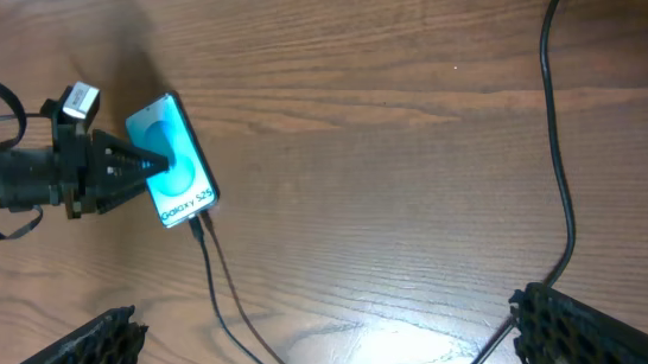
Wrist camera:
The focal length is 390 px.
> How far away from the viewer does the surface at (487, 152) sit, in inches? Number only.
12.2
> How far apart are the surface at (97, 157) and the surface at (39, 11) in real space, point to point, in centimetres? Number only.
39.7
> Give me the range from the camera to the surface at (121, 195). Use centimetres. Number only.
39.6
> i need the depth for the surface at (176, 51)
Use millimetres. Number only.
457
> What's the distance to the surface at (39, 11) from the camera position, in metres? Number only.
0.584
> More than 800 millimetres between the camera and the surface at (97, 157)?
No.
